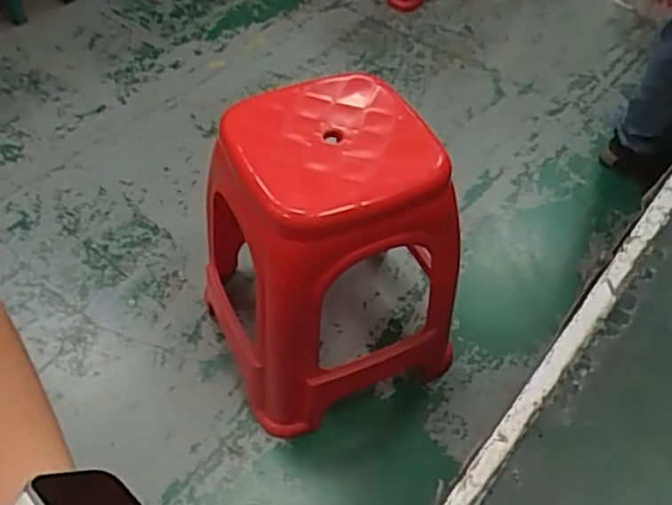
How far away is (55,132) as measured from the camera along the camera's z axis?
1429 mm

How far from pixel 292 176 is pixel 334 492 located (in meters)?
0.534

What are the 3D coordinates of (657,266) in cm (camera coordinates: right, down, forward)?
(16.9, 0.7, 34.7)

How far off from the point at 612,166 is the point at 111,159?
44.50 inches

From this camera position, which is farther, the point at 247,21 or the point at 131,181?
the point at 247,21

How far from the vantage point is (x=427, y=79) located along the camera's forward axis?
1685 millimetres

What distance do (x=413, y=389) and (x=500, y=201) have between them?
519 millimetres

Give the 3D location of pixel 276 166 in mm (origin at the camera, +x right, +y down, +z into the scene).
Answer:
(-75, -108, 832)

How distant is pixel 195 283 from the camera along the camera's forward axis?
1.243m

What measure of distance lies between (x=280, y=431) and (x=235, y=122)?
0.512 metres

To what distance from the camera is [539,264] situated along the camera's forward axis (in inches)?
54.35

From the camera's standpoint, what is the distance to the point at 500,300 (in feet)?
4.373

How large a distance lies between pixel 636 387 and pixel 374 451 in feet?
2.781

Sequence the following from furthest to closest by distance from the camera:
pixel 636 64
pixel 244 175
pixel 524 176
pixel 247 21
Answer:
pixel 636 64
pixel 247 21
pixel 524 176
pixel 244 175

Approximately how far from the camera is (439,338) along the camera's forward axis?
1084 mm

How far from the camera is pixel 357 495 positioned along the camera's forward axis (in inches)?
41.62

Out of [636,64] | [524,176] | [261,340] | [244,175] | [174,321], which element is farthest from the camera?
[636,64]

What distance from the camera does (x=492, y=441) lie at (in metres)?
0.285

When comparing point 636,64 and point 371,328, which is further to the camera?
point 636,64

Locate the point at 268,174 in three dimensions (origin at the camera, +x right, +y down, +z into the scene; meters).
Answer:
(-0.084, -0.098, 0.829)

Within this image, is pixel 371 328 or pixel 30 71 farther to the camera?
pixel 30 71

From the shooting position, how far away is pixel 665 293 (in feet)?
1.097

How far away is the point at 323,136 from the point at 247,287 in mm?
472
